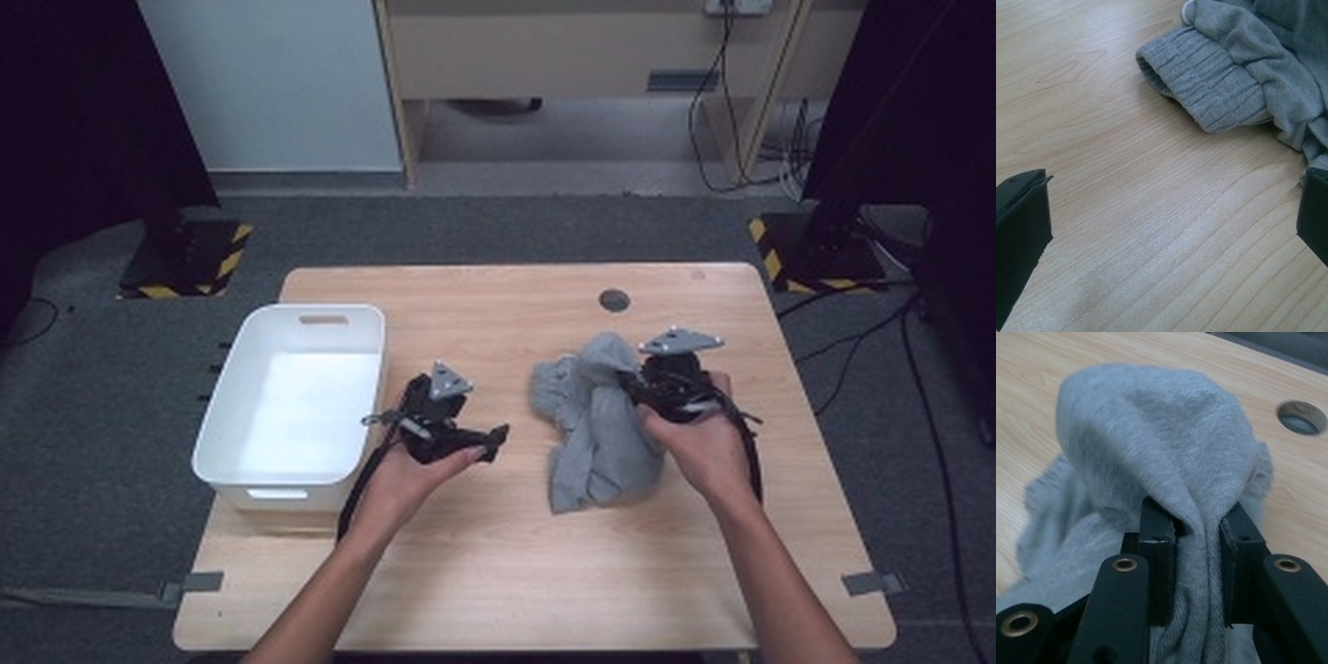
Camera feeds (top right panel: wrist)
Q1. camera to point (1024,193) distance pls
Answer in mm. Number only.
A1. 78

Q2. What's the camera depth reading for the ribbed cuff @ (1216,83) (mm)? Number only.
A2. 192

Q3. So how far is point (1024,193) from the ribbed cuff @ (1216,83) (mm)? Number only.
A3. 147

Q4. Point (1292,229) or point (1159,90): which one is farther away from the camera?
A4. point (1159,90)

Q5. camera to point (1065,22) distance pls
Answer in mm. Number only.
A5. 254

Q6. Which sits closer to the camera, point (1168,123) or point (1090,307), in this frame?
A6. point (1090,307)

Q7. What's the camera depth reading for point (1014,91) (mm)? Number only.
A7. 206

